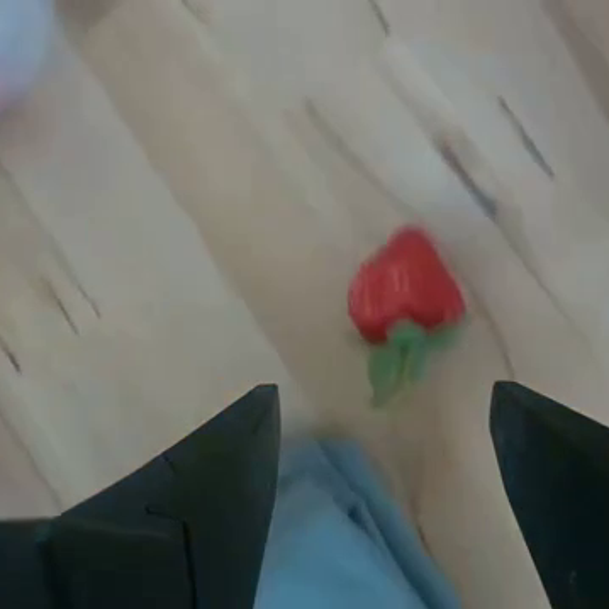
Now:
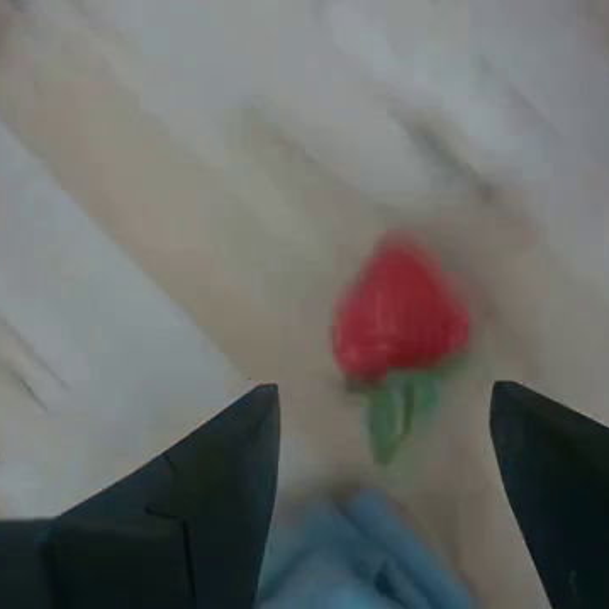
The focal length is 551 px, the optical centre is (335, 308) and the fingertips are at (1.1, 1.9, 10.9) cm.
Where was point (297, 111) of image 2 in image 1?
[346, 112]
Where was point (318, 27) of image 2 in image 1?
[374, 46]
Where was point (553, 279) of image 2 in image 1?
[535, 283]
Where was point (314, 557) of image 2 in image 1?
[299, 485]
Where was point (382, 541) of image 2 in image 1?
[357, 486]
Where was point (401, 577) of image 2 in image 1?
[367, 514]
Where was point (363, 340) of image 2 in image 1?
[375, 305]
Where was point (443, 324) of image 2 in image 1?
[443, 304]
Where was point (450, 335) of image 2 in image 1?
[448, 312]
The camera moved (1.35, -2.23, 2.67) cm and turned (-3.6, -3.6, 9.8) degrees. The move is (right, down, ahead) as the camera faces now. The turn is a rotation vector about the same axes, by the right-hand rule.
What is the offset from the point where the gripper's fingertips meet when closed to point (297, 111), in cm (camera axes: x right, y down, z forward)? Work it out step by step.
Same point in image 1: (346, 112)
Lens distortion: small
With the camera's turn undone = (346, 112) rotated by (3.6, 3.6, -9.8) degrees = (344, 70)
Parallax in x = 344 - 297 = 47 px
Pixels from centre = 344 - 335 = 9 px
Depth = (focal length × move right - pixels from centre × move ahead) / parallax = (551 × 1.35 - 9 × 2.67) / 47 = (743.85 - 24.03) / 47 = 719.82 / 47 = 15.3 cm
Right of the camera = (x - centre x) × depth / focal length = (297 - 335) × 15.3 / 551 = -1.1 cm
Down from the camera = (y - centre y) × depth / focal length = (111 - 308) × 15.3 / 551 = -5.5 cm
Offset = (right, down, depth) - fingertips = (-1.1, -5.5, 15.3) - (1.1, 1.9, 10.9) = (-2.2, -7.4, 4.4) cm
Between the fingers? no
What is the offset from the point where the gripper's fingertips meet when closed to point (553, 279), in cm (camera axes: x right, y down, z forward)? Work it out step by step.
Same point in image 1: (535, 283)
Lens distortion: small
With the camera's turn undone = (535, 283) rotated by (3.6, 3.6, -9.8) degrees = (566, 209)
Parallax in y = 209 - 279 = -70 px
Pixels from centre = 209 - 308 = -99 px
Depth = (focal length × move down - pixels from centre × move ahead) / parallax = (551 × (-2.23) - (-99) × 2.67) / (-70) = (-1228.73 - (-264.33)) / (-70) = -964.4 / (-70) = 13.8 cm
Right of the camera = (x - centre x) × depth / focal length = (553 - 335) × 13.8 / 551 = 5.5 cm
Down from the camera = (y - centre y) × depth / focal length = (279 - 308) × 13.8 / 551 = -0.7 cm
Offset = (right, down, depth) - fingertips = (5.5, -0.7, 13.8) - (1.1, 1.9, 10.9) = (4.4, -2.6, 2.9) cm
Between the fingers? no
